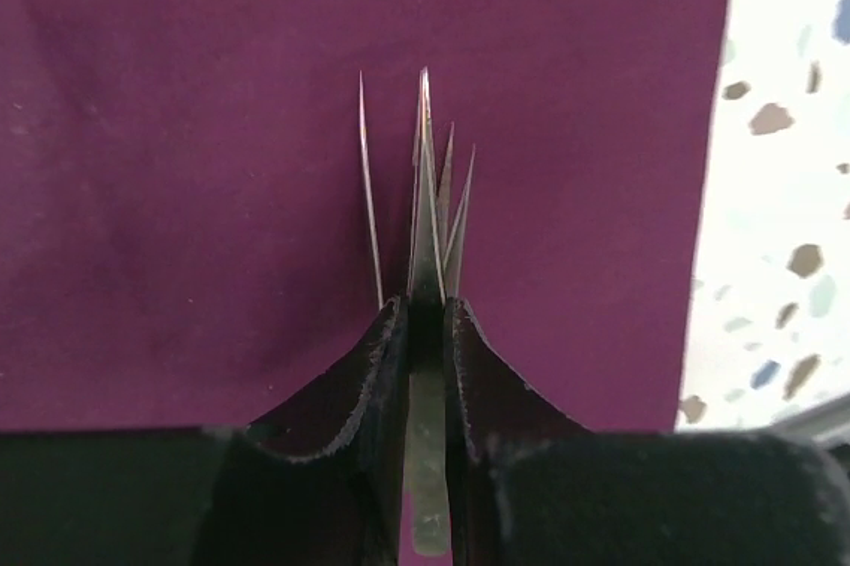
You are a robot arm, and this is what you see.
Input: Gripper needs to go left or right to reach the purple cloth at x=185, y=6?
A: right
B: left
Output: B
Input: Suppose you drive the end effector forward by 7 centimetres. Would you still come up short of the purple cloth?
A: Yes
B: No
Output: B
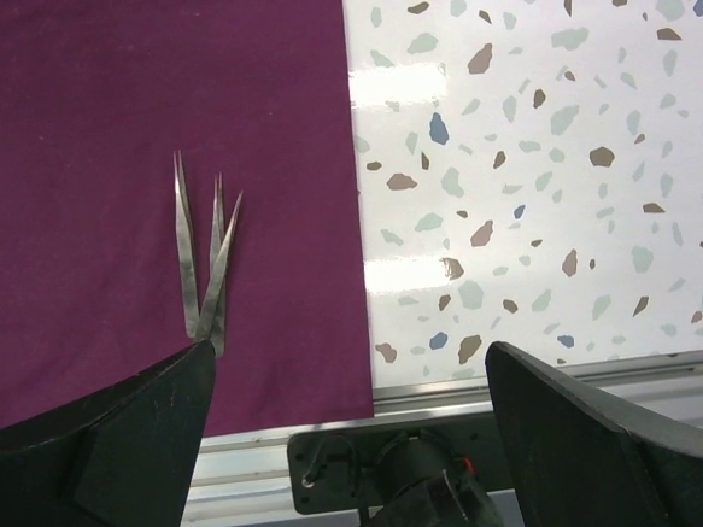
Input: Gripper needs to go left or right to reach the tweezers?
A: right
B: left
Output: B
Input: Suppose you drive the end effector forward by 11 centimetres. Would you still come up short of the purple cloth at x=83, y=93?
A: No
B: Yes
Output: B
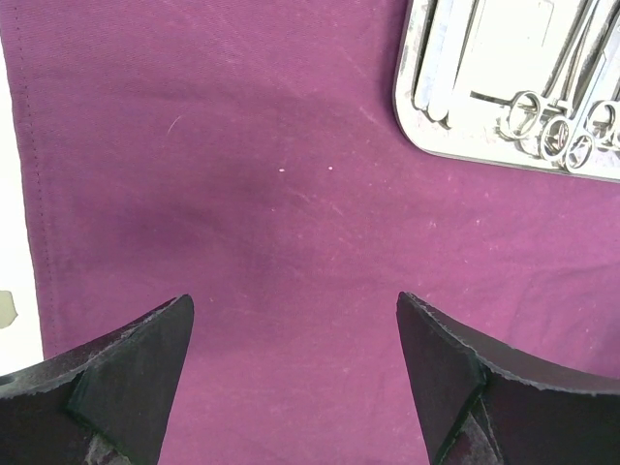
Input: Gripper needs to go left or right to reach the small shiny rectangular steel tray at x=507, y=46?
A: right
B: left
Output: A
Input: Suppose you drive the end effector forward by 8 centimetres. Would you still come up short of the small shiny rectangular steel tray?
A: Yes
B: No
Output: A
